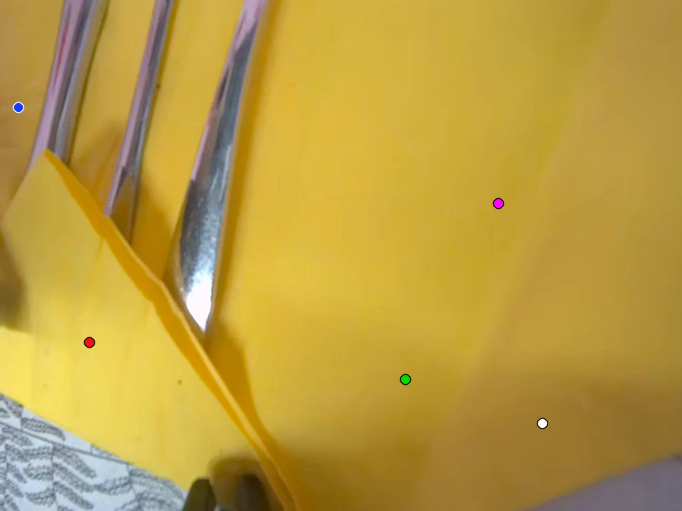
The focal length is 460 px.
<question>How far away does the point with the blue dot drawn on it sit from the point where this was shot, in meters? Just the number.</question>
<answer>0.105</answer>
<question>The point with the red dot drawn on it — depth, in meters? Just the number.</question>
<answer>0.093</answer>
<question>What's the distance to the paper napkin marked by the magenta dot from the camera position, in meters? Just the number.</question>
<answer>0.082</answer>
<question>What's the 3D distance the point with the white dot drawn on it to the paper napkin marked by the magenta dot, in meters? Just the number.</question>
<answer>0.033</answer>
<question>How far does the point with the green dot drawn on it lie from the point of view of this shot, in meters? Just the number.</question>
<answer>0.085</answer>
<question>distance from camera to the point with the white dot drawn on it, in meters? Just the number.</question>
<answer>0.084</answer>
